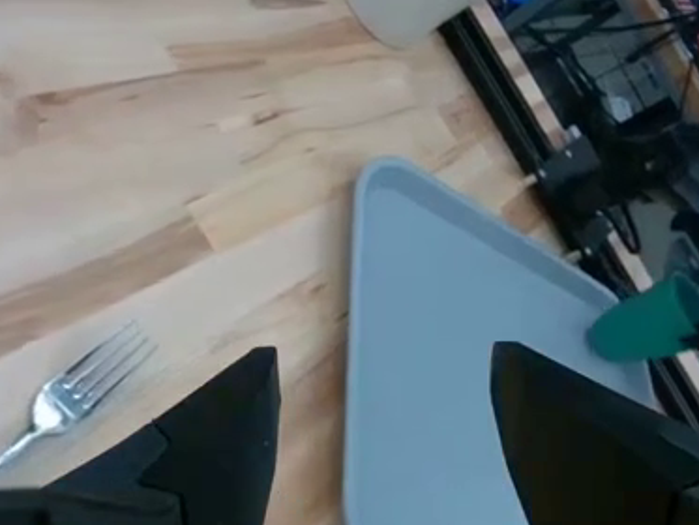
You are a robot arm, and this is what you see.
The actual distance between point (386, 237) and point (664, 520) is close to 47 cm.
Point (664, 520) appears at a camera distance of 6 cm.
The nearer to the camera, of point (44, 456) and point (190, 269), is point (44, 456).
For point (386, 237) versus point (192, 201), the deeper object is point (386, 237).
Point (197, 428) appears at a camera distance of 7 cm.
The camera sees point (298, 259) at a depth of 45 cm.
